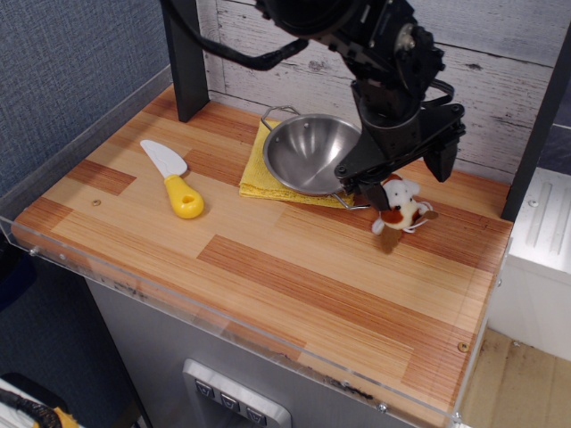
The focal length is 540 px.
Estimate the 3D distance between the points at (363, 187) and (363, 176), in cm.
0.9
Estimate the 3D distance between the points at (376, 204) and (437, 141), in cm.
6.6
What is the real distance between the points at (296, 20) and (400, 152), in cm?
17.3
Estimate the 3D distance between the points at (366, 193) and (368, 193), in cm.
0.2
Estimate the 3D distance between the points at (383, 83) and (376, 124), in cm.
3.5
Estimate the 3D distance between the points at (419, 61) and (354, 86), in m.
0.065
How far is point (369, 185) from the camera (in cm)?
40.2
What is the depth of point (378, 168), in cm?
41.0
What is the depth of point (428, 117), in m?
0.396
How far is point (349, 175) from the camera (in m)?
0.393
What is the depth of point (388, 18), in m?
0.268
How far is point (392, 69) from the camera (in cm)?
29.7
